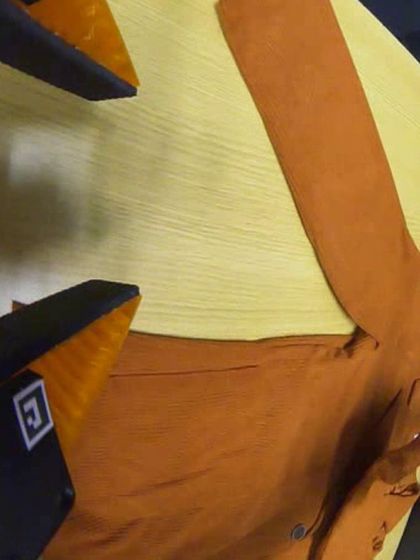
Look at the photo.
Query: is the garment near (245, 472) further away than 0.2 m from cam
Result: Yep
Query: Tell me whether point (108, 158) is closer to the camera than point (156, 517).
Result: Yep
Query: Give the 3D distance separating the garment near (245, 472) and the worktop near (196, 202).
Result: 0.232 m
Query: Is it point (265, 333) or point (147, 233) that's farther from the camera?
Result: Point (265, 333)
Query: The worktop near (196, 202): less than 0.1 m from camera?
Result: Nope
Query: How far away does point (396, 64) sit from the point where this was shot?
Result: 0.336 m
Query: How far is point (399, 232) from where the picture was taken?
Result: 0.375 m
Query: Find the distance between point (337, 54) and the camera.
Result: 0.283 m
